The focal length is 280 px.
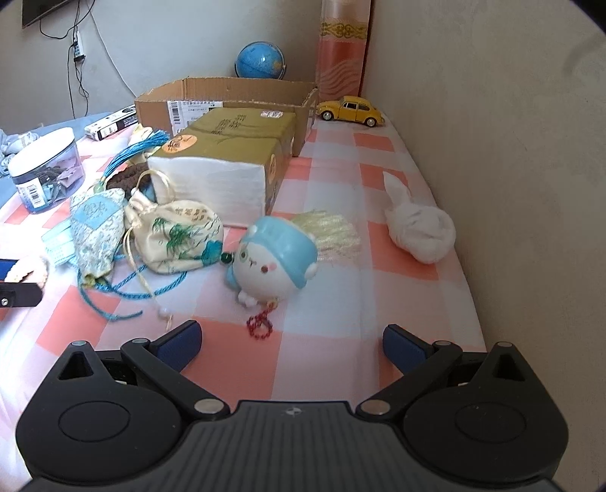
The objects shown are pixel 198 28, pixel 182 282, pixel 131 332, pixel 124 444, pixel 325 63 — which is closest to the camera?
pixel 124 444

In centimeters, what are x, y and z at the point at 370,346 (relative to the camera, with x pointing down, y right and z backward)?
(5.0, 4.4, -15.5)

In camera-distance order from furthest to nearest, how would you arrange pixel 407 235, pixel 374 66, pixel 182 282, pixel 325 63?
1. pixel 325 63
2. pixel 374 66
3. pixel 407 235
4. pixel 182 282

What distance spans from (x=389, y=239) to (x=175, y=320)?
6.75 inches

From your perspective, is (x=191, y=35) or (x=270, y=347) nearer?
(x=270, y=347)

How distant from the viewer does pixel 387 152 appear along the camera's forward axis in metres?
0.351

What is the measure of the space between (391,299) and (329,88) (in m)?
0.834

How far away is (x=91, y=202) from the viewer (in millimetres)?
169

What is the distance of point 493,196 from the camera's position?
7.14 inches

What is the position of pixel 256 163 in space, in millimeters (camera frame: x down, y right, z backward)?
(-65, -26, -182)

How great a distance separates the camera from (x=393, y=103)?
46.2cm

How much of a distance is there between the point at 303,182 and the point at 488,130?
0.614ft

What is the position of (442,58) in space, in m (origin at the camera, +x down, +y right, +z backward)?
(-0.252, 0.184, -0.248)

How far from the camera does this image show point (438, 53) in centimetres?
25.8

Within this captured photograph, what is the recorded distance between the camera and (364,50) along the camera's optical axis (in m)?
0.694

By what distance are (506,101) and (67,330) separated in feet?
1.202

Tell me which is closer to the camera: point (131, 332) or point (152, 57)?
point (131, 332)

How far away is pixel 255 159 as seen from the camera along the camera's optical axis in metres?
0.184

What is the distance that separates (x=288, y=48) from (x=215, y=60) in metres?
0.345

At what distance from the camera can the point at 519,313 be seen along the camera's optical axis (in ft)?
0.462

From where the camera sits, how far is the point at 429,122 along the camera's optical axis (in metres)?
0.308

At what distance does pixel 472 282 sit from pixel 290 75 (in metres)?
1.265
